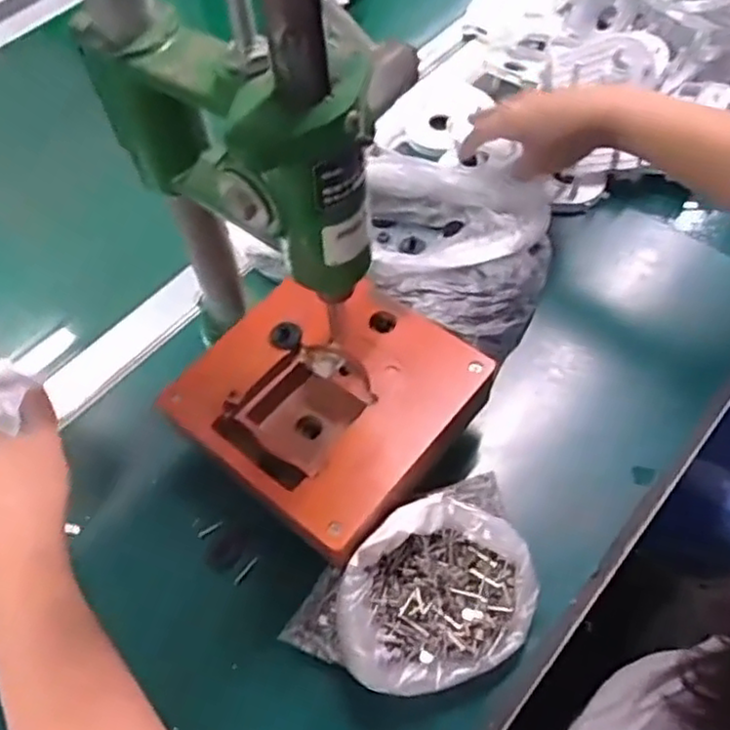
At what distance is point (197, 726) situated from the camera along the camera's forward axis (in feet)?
1.30

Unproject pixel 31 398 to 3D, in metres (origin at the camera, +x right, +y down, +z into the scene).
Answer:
(-0.186, 0.019, 0.388)

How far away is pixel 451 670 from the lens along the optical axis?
381 millimetres

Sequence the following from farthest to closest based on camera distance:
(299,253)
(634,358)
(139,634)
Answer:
1. (634,358)
2. (139,634)
3. (299,253)

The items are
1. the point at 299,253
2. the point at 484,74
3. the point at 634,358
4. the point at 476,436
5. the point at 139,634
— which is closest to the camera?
the point at 299,253

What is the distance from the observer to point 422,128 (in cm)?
62.4

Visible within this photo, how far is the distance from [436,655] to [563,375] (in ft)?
0.71

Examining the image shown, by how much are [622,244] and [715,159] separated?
14.2 centimetres

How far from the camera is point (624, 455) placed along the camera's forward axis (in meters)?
0.46

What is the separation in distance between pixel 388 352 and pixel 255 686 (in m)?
0.21

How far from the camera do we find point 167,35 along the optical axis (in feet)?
1.02

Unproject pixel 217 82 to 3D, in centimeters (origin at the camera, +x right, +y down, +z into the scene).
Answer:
(-5.9, -11.4, 27.9)

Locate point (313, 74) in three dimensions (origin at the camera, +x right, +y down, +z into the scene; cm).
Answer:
(-1.9, -10.7, 25.6)

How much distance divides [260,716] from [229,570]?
3.39 inches

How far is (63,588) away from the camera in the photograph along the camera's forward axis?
305mm

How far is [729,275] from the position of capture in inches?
21.42

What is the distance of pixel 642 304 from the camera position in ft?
1.87

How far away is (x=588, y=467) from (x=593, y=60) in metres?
0.33

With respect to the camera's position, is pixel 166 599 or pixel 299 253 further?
pixel 166 599

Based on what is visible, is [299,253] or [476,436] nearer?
[299,253]

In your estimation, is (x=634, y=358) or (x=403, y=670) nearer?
(x=403, y=670)

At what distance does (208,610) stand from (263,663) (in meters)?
0.05

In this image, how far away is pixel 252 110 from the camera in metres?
0.27
